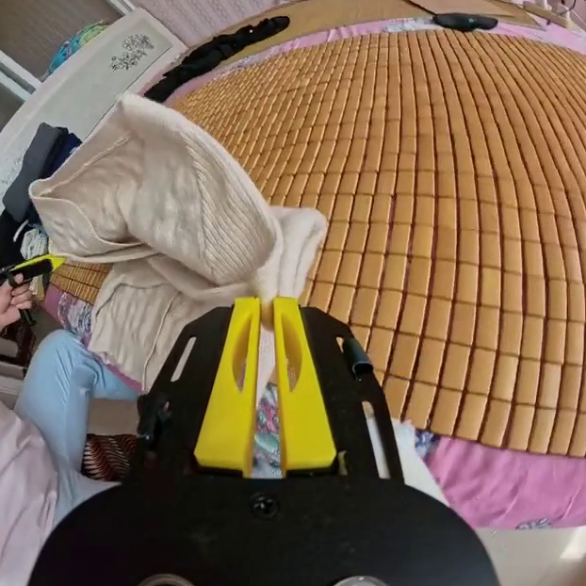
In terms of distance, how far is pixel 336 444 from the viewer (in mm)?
61

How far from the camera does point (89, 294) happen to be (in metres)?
0.471

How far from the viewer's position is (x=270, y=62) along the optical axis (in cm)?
54.8

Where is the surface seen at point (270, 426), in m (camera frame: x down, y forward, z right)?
(0.126, 0.230, -0.019)

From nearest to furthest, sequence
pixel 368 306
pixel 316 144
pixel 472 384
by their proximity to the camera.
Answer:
pixel 472 384, pixel 368 306, pixel 316 144

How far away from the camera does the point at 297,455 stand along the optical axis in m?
0.058

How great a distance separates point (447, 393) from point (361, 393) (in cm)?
15.6

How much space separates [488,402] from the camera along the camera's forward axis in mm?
166

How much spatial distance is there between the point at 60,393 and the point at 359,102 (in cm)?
76.9

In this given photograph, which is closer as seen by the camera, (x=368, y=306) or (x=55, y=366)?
(x=368, y=306)

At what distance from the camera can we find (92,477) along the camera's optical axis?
12.14 inches

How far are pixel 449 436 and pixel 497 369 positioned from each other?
2.55 inches

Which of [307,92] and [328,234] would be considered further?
[307,92]

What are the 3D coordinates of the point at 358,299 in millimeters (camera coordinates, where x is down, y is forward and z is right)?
(5, 240, 61)

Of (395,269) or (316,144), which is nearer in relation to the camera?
(395,269)

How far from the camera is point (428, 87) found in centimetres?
31.0

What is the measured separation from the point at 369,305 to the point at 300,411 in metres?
0.179

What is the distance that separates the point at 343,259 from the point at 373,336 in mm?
83

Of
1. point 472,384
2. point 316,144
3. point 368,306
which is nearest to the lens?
point 472,384

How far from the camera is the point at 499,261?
198 mm

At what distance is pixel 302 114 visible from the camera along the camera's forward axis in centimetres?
38.6

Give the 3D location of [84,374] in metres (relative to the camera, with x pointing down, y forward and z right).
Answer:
(0.182, 0.458, -0.465)

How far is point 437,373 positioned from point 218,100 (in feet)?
2.463
